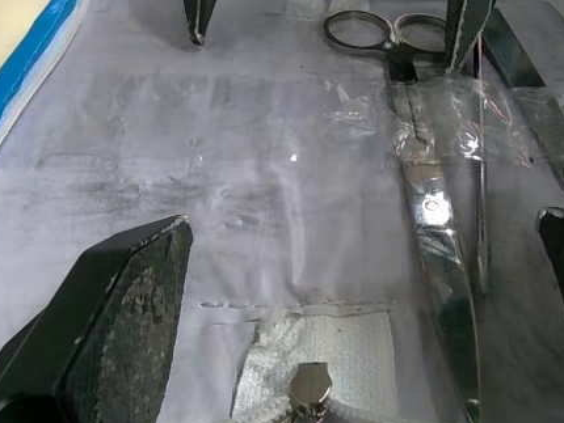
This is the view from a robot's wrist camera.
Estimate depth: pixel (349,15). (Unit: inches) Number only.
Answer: 6.8
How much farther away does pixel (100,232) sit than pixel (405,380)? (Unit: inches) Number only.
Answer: 0.8
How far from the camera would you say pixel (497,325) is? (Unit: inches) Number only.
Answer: 3.9
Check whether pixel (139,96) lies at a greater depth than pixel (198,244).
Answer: Yes
